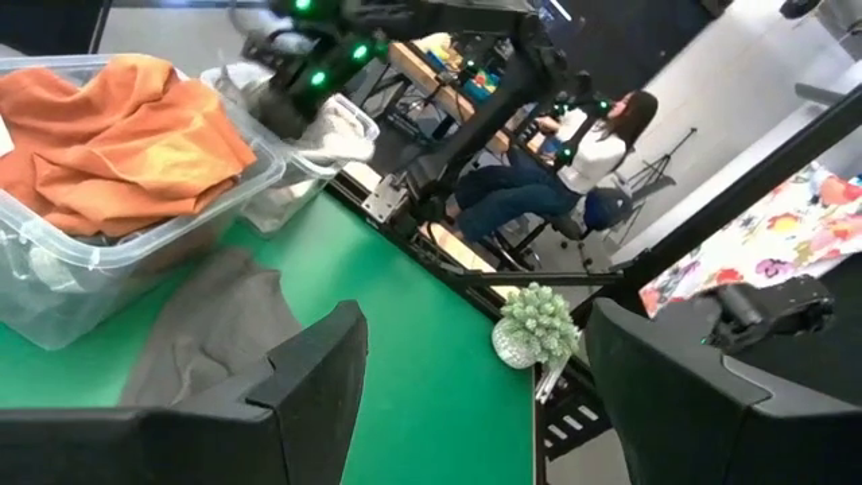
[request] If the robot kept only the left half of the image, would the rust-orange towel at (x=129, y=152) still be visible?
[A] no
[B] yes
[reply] B
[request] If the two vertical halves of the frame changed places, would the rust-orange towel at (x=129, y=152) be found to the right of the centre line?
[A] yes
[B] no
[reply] A
